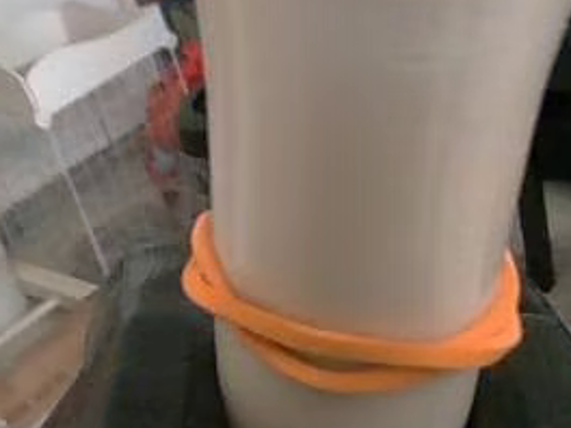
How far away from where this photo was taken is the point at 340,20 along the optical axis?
0.065 metres

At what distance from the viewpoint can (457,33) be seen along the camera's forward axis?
0.066m

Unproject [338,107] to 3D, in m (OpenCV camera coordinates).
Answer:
(0.004, -0.008, 0.067)

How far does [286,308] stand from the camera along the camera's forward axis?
0.059 m

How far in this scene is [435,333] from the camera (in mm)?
60

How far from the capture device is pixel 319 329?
0.058 metres

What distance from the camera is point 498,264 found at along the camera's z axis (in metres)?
0.063

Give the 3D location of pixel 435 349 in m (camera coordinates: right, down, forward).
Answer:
(0.010, 0.009, 0.060)

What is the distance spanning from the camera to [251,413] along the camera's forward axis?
65 millimetres

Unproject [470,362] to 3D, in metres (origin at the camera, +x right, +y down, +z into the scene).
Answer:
(0.013, 0.010, 0.061)

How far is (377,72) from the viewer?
0.067m

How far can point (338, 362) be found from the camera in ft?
0.195
